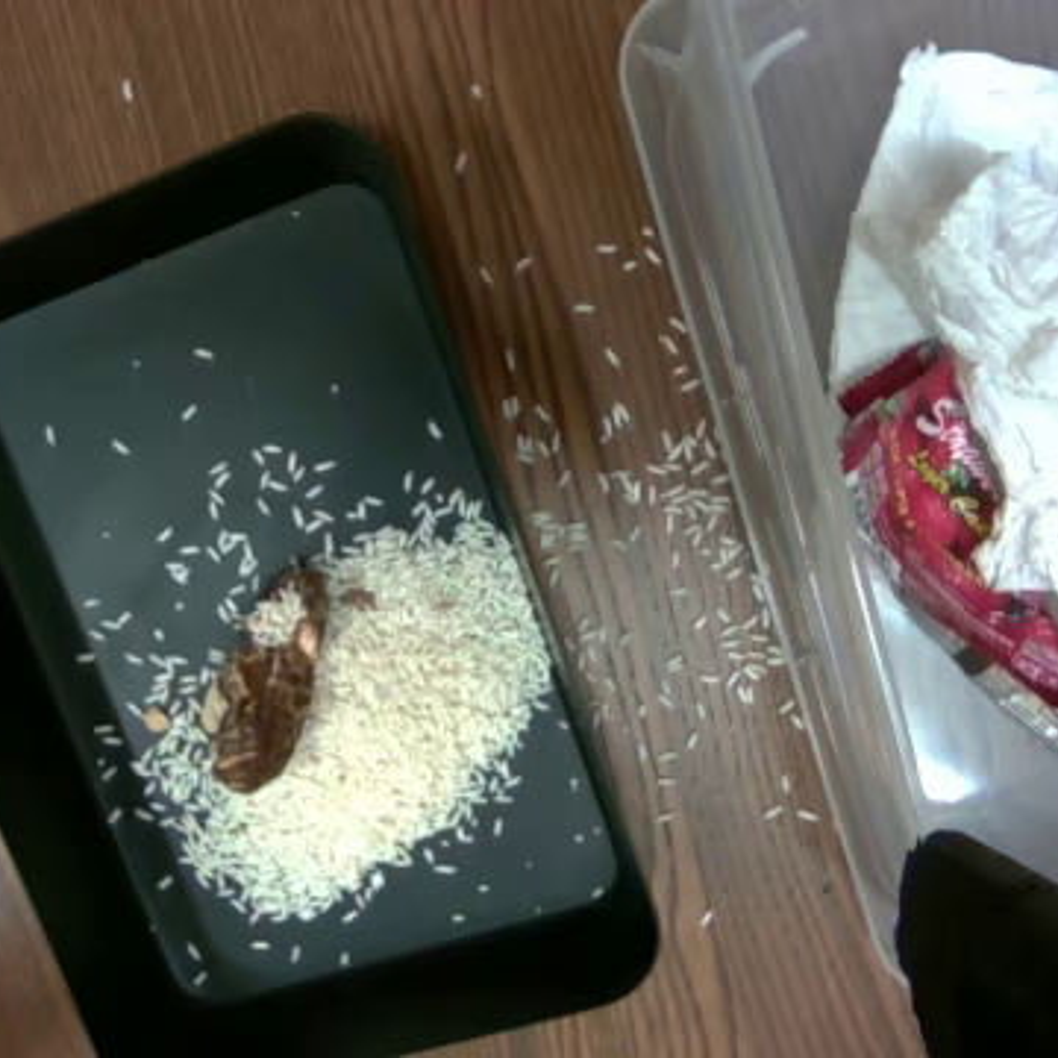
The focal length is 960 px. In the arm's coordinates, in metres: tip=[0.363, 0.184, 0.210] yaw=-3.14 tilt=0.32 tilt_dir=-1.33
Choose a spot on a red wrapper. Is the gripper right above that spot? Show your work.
Red wrapper: at (921, 468)
Where the gripper would land: (500, 544)
Offset right in the image ≈ 0.120 m
Offset up in the image ≈ 0.028 m
Image right, in the arm's axes = (cos(yaw), sin(yaw)) = (cos(-3.14), sin(-3.14)) = (-1.000, -0.002)
Image up, in the arm's axes = (-sin(yaw), cos(yaw)) = (0.002, -1.000)
Move = offset right × image right + offset up × image up = 0.120 × (-1.000, -0.002) + 0.028 × (0.002, -1.000) = (-0.120, -0.028) m
Goal = tip + move = (0.363, 0.184) + (-0.120, -0.028) = (0.243, 0.156) m
Distance to move = √((-0.120)² + (-0.028)²) = 0.123 m
Lined up (within 0.02 m)? 0.123 ≥ 0.02, so no
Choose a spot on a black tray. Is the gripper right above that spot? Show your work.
Black tray: at (248, 260)
Where the gripper would land: (500, 544)
Offset right in the image ≈ -0.081 m
Offset up in the image ≈ 0.088 m
Image right, in the arm's axes = (cos(yaw), sin(yaw)) = (cos(-3.14), sin(-3.14)) = (-1.000, -0.002)
Image up, in the arm's axes = (-sin(yaw), cos(yaw)) = (0.002, -1.000)
Move = offset right × image right + offset up × image up = -0.081 × (-1.000, -0.002) + 0.088 × (0.002, -1.000) = (0.081, -0.088) m
Goal = tip + move = (0.363, 0.184) + (0.081, -0.088) = (0.444, 0.096) m
Distance to move = √(0.081² + (-0.088)²) = 0.120 m
Lined up (within 0.02 m)? 0.120 ≥ 0.02, so no
